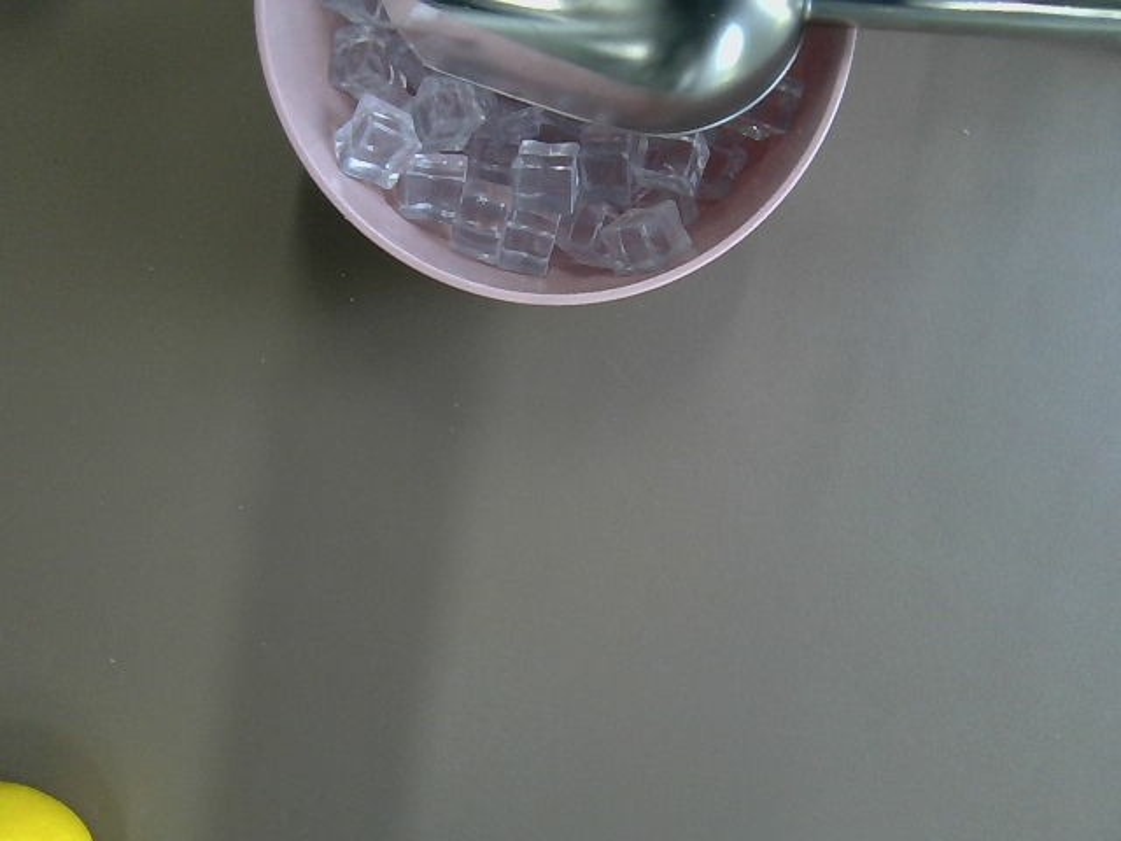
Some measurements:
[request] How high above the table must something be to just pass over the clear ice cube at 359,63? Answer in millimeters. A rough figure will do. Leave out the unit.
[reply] 61
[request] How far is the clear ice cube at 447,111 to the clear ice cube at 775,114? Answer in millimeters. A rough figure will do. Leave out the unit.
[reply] 122
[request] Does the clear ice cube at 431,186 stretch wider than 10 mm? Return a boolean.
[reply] true
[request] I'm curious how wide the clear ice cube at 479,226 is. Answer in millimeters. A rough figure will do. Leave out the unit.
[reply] 19
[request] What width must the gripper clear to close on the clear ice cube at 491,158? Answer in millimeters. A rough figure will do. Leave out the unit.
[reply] 17
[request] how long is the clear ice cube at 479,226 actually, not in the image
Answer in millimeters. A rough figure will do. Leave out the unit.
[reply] 29
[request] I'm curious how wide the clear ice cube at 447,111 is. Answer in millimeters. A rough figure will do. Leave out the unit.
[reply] 27
